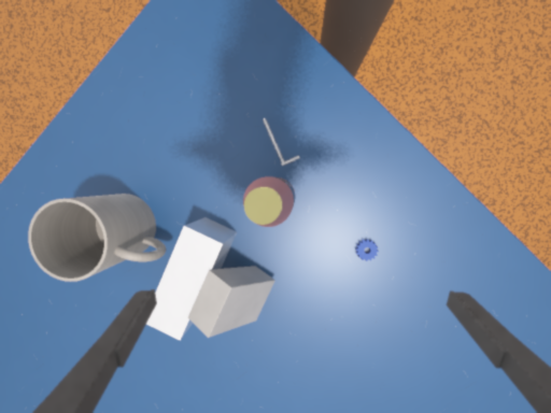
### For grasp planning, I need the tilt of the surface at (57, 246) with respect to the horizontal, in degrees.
90

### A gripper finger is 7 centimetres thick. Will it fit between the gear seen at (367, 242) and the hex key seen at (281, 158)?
yes

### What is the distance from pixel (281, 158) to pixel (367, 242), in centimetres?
14

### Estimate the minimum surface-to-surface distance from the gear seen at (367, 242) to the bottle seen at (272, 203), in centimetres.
9

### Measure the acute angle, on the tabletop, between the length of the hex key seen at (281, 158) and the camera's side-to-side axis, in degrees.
66

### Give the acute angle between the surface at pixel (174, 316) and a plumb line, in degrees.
90

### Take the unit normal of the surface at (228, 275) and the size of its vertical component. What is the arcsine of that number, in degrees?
0

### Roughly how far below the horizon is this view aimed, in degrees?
83

